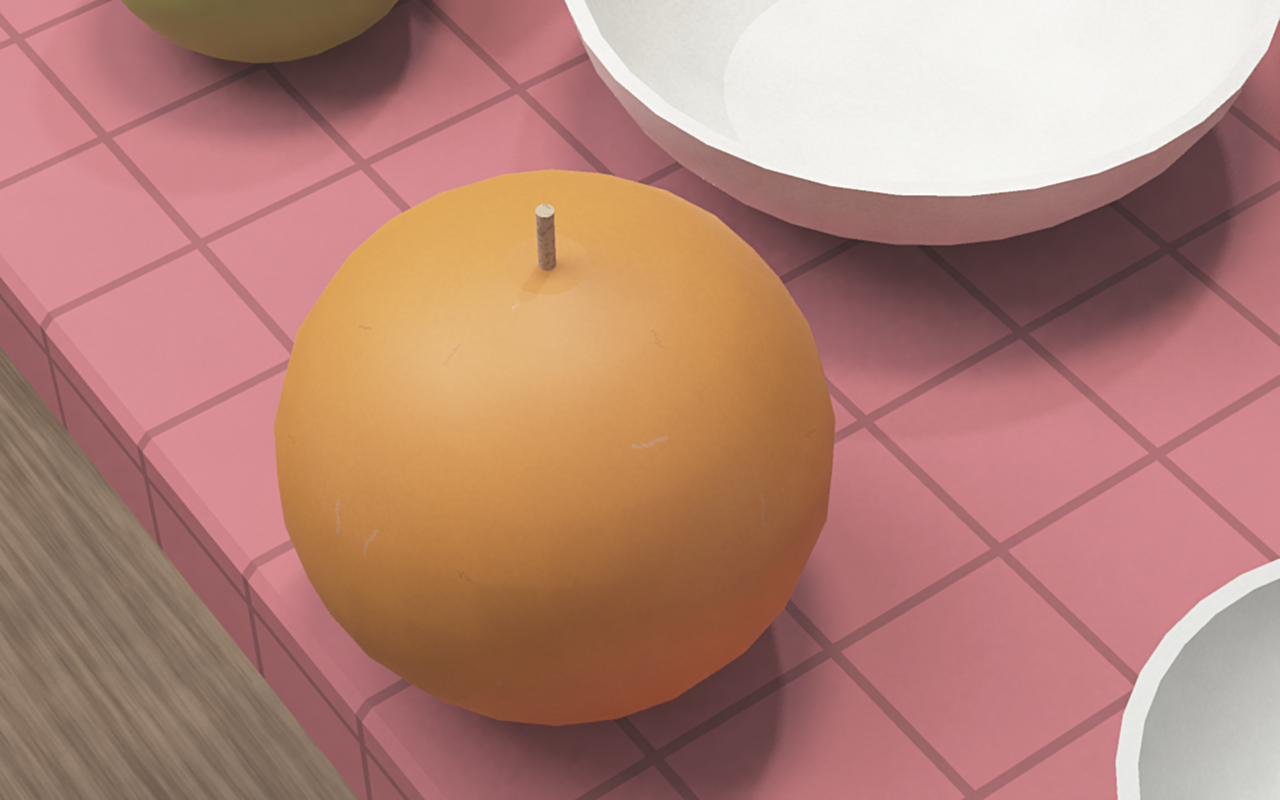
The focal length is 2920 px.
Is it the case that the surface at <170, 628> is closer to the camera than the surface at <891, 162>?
no
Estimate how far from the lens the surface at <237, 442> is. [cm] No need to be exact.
48
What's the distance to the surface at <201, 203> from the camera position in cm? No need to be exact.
51
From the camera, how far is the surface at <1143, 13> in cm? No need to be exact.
53
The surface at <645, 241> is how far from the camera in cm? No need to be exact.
40
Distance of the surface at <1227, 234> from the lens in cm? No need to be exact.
51
